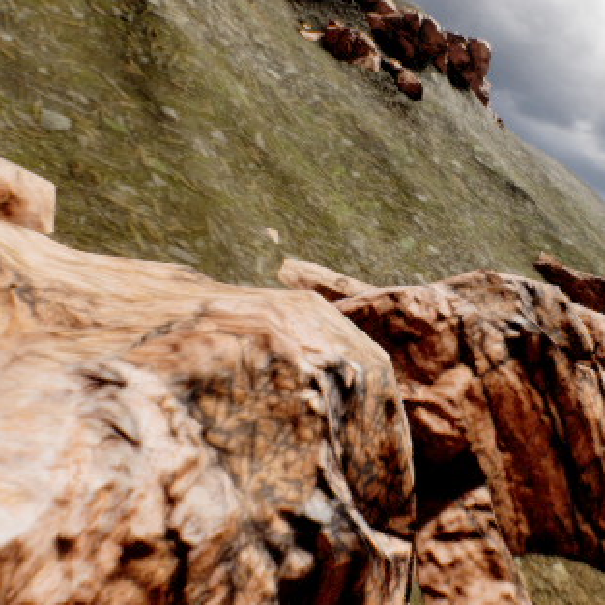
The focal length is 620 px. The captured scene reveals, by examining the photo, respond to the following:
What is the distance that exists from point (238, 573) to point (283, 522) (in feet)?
4.58

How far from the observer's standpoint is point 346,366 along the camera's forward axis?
1647 cm

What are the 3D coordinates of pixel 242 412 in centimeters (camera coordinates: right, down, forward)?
(-110, 218, 1397)

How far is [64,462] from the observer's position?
10810 mm

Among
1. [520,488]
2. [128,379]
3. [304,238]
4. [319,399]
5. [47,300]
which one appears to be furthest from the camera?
[304,238]

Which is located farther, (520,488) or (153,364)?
(520,488)

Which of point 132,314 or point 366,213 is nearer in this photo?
point 132,314

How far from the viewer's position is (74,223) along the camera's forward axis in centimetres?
2392

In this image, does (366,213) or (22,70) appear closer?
(22,70)

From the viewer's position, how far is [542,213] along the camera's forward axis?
200ft

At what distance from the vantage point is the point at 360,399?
16.6 metres

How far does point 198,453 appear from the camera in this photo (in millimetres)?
12812

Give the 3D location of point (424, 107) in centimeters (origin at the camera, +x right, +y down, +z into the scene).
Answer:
(1301, -2095, 6261)

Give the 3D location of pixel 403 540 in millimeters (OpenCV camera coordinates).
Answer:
(2808, 6112, 17166)

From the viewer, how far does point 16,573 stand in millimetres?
9467

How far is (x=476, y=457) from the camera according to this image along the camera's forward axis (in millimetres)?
22994

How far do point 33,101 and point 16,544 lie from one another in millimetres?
22395

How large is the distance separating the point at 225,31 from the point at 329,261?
23.5m

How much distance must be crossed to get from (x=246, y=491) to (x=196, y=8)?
40.2m

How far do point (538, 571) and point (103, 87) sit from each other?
28.0m

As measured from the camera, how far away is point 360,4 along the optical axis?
232 feet

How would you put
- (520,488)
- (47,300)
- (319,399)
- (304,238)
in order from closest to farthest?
(319,399) → (47,300) → (520,488) → (304,238)

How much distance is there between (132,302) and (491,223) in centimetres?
4152
